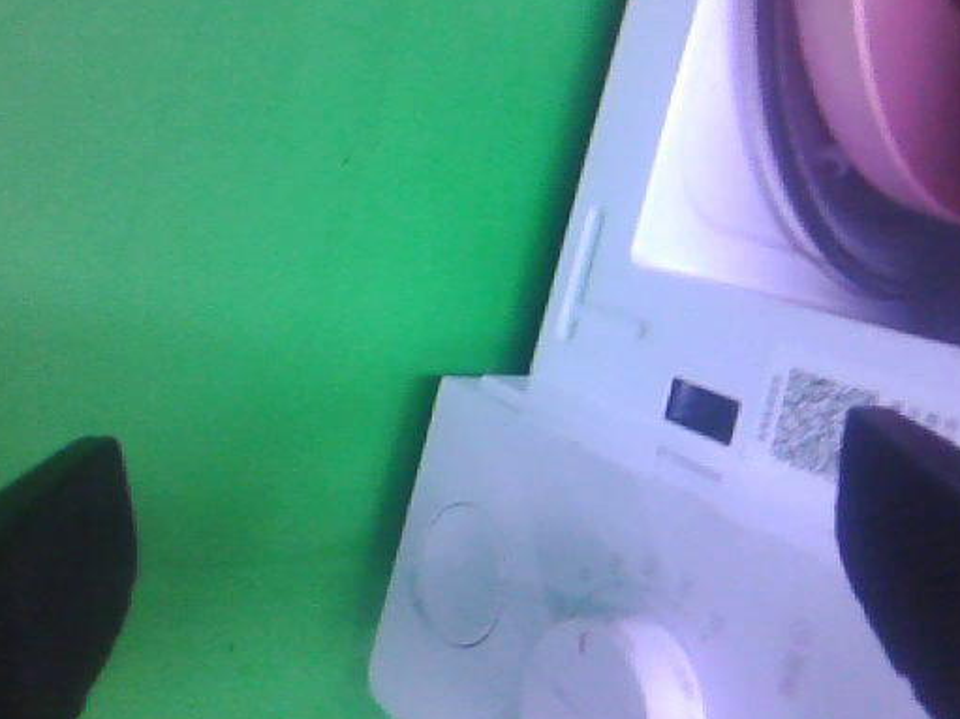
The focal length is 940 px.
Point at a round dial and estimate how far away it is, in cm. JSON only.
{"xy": [613, 678], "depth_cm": 18.8}
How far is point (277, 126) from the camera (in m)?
0.237
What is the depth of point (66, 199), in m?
0.209
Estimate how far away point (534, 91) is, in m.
0.289
